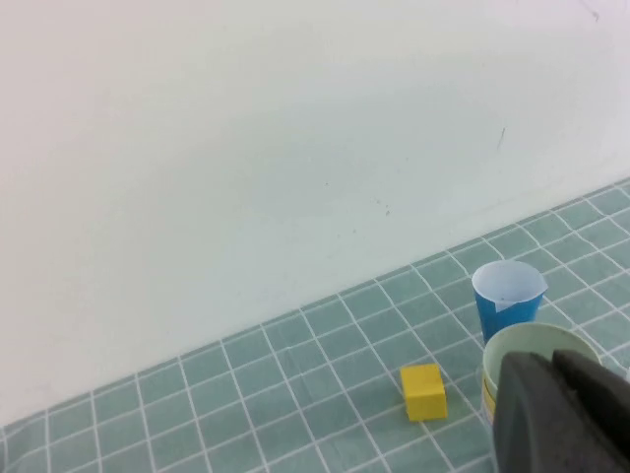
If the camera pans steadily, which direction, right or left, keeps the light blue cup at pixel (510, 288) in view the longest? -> Right.
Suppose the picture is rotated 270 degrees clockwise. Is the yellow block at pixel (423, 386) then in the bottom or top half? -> Top.
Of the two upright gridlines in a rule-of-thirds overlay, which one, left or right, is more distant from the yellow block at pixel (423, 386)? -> Left.
